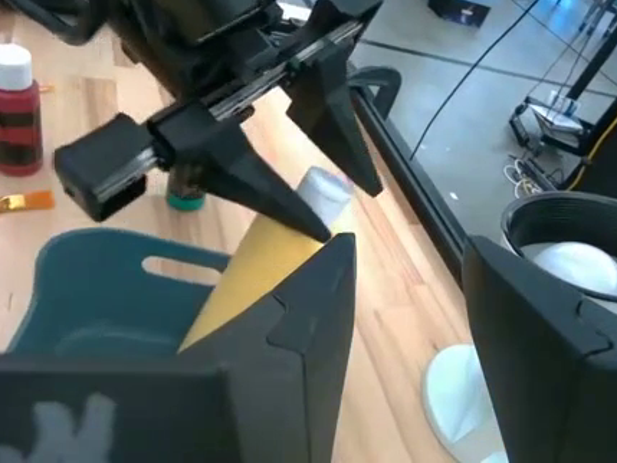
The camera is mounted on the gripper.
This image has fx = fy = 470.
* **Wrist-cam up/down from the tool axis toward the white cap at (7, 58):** up
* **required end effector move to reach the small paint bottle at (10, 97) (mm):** 263 to the left / 15 up / 230 forward
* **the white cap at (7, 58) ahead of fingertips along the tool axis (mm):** 229
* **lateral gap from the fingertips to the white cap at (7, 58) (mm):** 257 to the left
